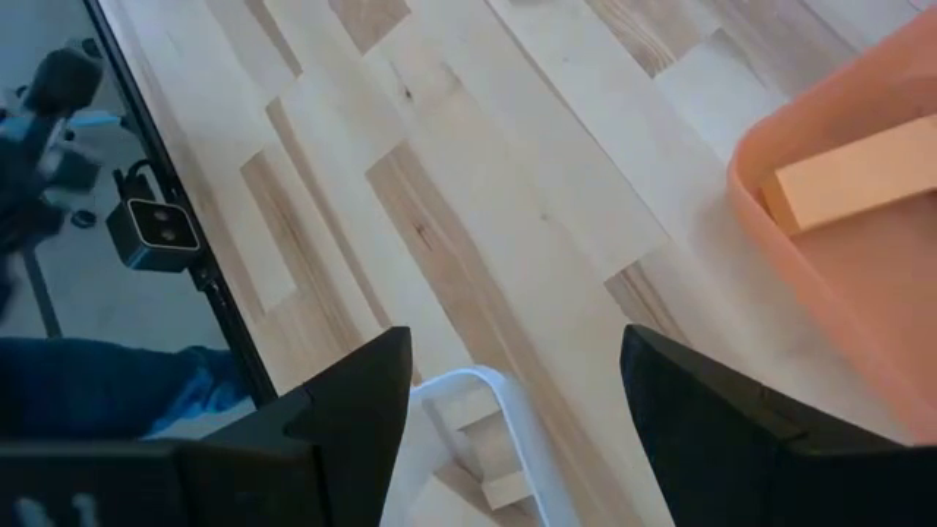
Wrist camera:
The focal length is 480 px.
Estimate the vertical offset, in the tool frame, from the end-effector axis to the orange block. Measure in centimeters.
Up by 2.3 cm
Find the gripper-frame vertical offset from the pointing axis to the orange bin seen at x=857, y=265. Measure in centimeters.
Down by 2.3 cm
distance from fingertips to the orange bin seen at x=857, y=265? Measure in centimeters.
21.2 cm
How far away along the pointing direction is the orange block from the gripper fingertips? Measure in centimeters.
11.7 cm
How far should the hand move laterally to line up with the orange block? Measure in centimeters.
Right by 17.0 cm
